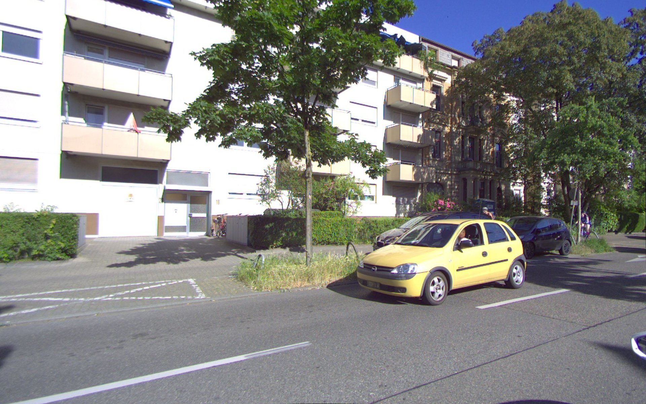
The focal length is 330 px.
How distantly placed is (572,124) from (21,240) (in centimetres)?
2076

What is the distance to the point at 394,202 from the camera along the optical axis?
25.1 metres

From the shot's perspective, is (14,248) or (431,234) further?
(14,248)

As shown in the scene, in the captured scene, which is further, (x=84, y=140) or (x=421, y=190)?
(x=421, y=190)

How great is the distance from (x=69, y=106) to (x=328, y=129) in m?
13.5

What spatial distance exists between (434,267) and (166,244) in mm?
10386

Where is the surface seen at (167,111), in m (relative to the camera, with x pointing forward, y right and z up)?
(5.55, -2.65, 1.50)

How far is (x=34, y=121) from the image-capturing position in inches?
569

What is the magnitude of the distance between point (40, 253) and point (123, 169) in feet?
25.7

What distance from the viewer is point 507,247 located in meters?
6.76

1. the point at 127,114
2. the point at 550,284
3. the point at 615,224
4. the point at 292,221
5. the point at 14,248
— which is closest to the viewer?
the point at 550,284

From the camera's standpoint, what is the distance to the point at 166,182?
1614 cm

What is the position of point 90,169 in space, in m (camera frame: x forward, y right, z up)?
(15.35, -10.90, 1.56)

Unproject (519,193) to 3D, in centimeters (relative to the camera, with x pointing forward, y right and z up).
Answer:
(3069, 1797, 99)

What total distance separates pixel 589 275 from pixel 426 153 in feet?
64.0

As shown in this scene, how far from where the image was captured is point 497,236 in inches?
286

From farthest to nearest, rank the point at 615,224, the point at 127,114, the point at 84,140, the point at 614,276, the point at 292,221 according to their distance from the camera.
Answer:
the point at 615,224
the point at 127,114
the point at 84,140
the point at 292,221
the point at 614,276

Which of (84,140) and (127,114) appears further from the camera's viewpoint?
(127,114)

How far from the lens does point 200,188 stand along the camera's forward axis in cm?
1776

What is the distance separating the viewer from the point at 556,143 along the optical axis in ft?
50.0

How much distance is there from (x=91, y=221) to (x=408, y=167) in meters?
19.0

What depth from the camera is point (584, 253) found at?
13.3 meters

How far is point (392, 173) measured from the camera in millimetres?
23572
